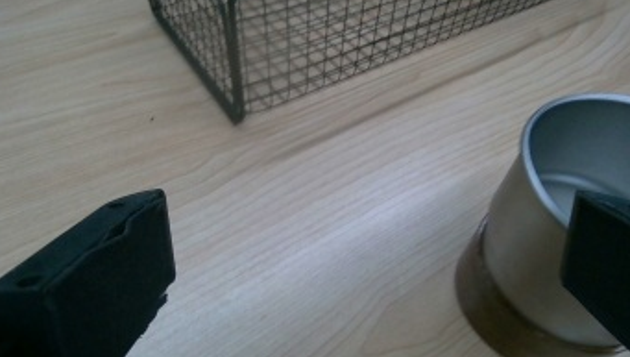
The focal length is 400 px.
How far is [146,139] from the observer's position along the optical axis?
0.234 meters

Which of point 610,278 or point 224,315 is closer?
point 610,278

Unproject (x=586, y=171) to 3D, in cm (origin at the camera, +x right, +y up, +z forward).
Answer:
(11.3, 0.3, 16.2)

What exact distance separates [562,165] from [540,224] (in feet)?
0.211

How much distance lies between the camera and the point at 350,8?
336 millimetres

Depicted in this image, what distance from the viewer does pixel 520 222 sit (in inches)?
4.85

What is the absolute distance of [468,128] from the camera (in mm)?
250

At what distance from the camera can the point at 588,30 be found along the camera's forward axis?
1.093ft

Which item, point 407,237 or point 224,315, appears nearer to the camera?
point 224,315

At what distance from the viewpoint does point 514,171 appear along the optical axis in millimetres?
127

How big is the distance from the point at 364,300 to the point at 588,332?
0.085 metres

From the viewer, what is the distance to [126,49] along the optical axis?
0.948 ft

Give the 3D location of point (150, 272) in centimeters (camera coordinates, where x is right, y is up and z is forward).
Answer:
(-3.2, -1.8, 7.8)

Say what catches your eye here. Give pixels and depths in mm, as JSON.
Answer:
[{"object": "cup", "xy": [525, 252], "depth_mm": 124}]

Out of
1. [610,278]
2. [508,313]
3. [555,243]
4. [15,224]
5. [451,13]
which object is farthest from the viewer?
[451,13]

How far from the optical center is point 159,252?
81mm

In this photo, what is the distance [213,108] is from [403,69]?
136mm

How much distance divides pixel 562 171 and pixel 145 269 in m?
0.164
